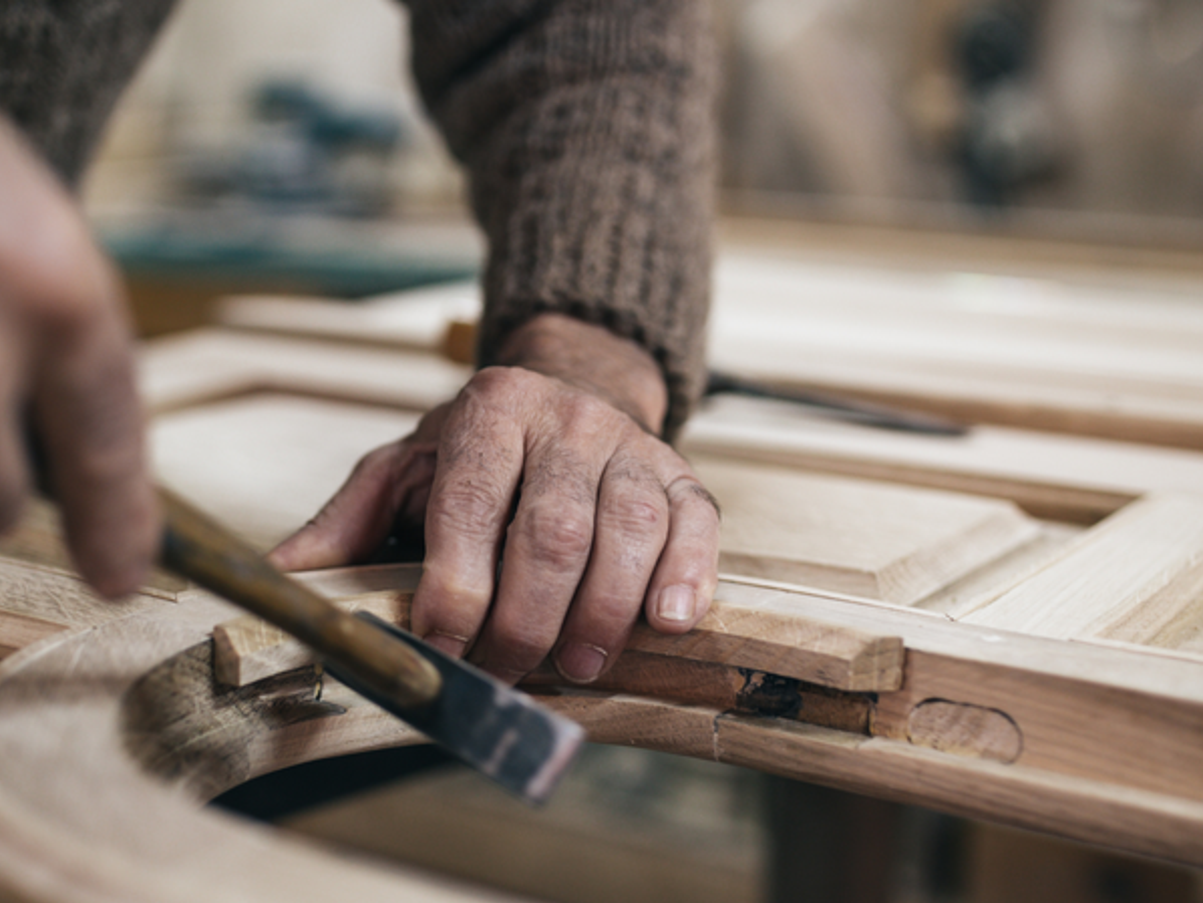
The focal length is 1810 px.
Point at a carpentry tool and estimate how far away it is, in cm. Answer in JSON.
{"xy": [383, 660], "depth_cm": 54.7}
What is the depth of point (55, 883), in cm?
43.3
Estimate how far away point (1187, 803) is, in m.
0.528
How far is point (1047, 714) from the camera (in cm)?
55.0
